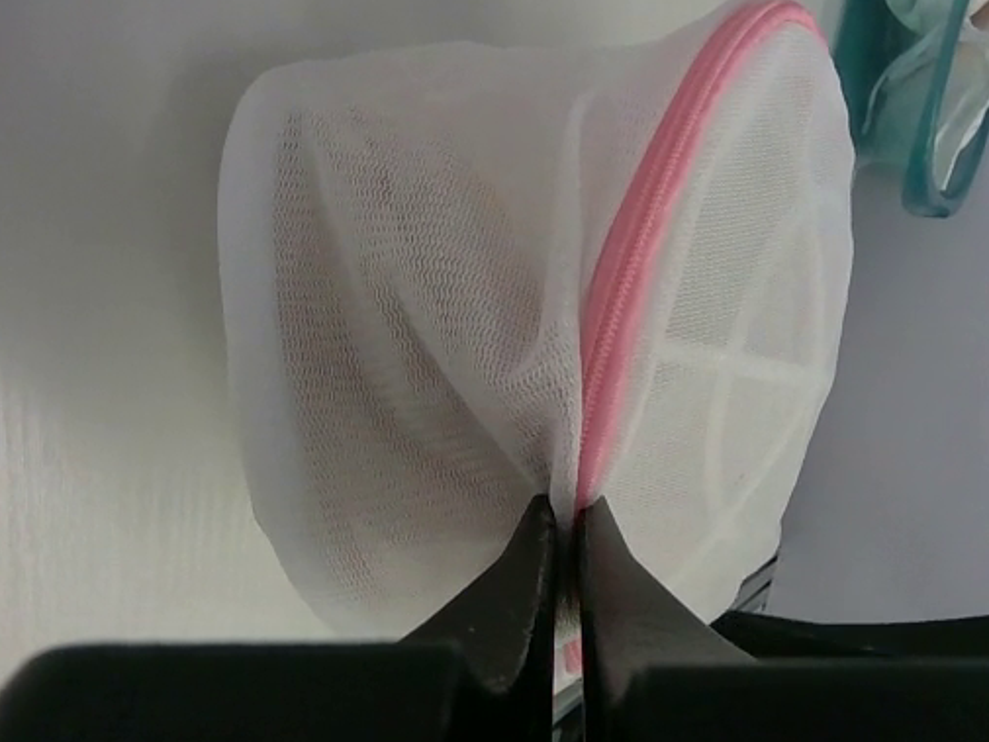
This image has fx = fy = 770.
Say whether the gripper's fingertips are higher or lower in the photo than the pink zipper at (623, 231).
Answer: In the photo, the gripper's fingertips appear lower than the pink zipper at (623, 231).
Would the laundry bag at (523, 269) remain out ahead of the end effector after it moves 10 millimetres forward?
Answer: Yes
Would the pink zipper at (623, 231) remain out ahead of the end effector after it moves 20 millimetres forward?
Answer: Yes
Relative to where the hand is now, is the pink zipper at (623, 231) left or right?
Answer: Pretty sure it's right.
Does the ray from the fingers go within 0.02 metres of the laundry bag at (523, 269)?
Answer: No
